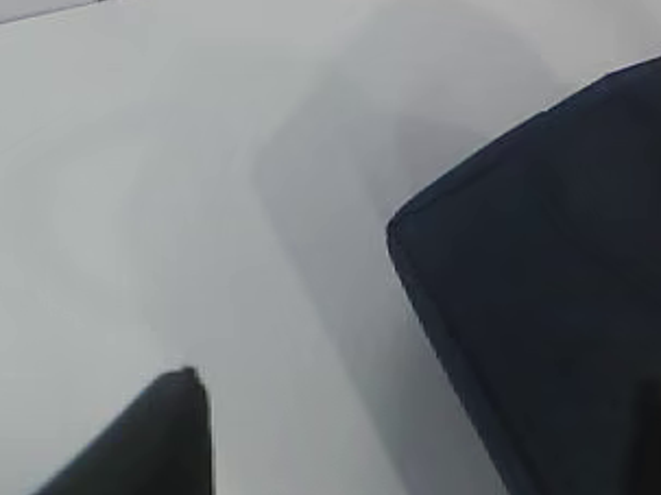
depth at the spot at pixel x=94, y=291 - 44.9 cm
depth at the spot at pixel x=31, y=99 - 46.3 cm
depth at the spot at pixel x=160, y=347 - 45.1 cm
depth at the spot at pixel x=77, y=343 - 44.2 cm
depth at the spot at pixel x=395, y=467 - 46.6 cm
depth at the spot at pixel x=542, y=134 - 35.3 cm
